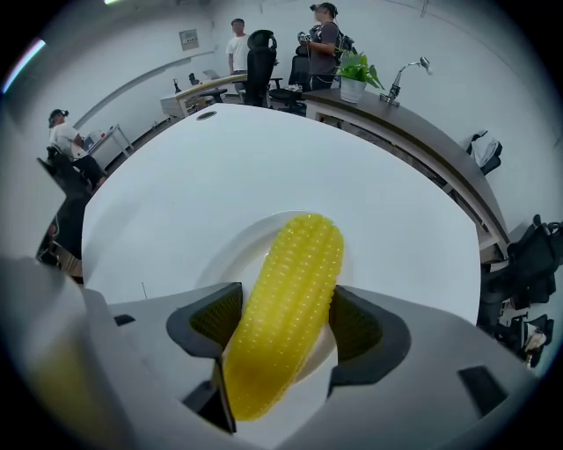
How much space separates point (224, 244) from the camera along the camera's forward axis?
0.15 metres

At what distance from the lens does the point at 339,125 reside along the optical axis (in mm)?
1607

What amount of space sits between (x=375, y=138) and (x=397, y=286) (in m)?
2.49

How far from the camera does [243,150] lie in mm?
228

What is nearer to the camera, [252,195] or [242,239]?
[242,239]

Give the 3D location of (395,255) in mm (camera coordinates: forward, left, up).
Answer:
(135, -143, -41)

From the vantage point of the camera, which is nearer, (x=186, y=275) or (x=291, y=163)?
(x=186, y=275)

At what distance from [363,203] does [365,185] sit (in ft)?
0.12

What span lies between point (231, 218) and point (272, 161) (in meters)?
0.12

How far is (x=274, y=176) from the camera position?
0.638ft

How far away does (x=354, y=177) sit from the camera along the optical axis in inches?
7.52

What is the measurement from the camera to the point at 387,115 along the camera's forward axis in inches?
15.45

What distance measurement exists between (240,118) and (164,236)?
0.34 meters

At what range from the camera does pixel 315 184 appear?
0.609 feet

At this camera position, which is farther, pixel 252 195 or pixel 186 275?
pixel 252 195

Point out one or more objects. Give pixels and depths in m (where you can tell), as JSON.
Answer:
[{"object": "table", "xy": [361, 109], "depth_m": 0.388}, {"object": "yellow corn cob", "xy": [295, 289]}, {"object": "white plate", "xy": [220, 263], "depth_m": 0.138}]

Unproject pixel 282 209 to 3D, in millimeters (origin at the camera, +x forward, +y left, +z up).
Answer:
(167, -2, 17)

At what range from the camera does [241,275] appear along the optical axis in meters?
0.13
